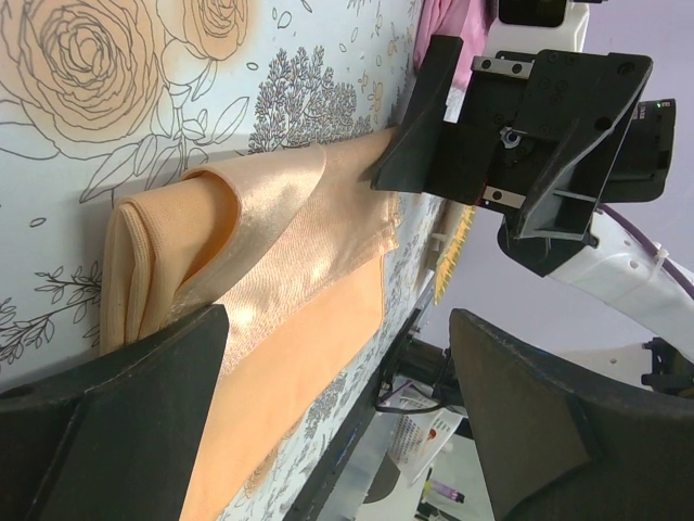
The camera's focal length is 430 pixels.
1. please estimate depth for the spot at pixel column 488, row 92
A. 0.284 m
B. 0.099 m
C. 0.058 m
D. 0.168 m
A
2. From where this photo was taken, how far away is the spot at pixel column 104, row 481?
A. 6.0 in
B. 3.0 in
B
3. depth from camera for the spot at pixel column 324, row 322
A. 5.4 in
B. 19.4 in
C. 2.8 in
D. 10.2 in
D
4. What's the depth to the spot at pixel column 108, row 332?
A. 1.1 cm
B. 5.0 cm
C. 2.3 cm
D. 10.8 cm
D
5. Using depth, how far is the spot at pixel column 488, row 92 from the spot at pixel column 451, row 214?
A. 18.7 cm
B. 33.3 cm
B
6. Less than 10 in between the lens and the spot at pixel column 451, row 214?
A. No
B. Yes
A
